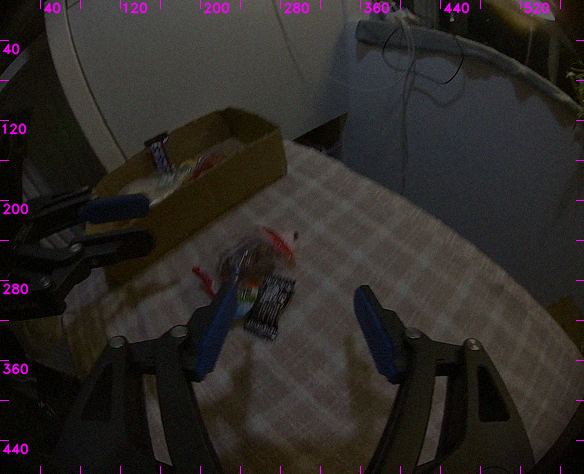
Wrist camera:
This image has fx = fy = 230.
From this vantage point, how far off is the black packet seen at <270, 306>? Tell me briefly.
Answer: 0.170 meters, roughly.
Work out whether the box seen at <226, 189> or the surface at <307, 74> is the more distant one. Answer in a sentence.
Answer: It would be the surface at <307, 74>.
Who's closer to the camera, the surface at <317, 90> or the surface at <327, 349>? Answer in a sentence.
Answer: The closer one is the surface at <327, 349>.
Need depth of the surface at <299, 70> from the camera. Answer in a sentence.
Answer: It's about 0.447 meters away.
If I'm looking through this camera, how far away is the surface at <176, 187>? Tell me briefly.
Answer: Approximately 0.238 meters.
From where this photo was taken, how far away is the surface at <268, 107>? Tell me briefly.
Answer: Estimated at 0.463 meters.
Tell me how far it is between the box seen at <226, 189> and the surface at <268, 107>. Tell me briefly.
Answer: About 0.338 meters.
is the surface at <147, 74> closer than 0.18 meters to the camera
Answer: No
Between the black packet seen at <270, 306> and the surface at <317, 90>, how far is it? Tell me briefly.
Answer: Straight line: 0.568 meters.
